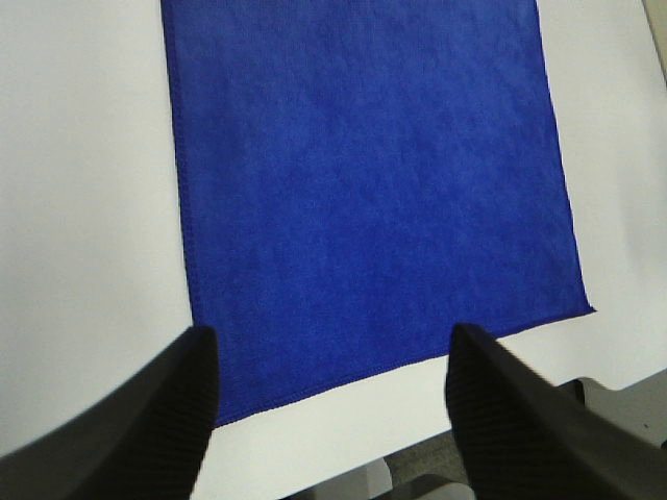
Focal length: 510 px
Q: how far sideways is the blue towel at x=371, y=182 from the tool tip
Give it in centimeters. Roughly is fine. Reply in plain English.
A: 3 centimetres to the right to line up with the blue towel at x=371, y=182.
